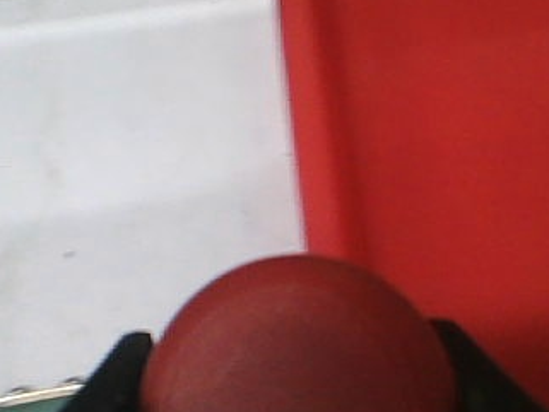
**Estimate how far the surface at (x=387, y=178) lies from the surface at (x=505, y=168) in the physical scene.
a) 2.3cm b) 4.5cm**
b)

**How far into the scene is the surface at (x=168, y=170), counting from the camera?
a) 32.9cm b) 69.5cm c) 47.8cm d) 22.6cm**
a)

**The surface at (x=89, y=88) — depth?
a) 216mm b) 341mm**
b)

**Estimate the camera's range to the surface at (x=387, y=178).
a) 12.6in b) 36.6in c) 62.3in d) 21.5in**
a)

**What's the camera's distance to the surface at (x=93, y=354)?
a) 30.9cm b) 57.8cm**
a)

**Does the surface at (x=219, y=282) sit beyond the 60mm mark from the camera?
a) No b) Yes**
b)

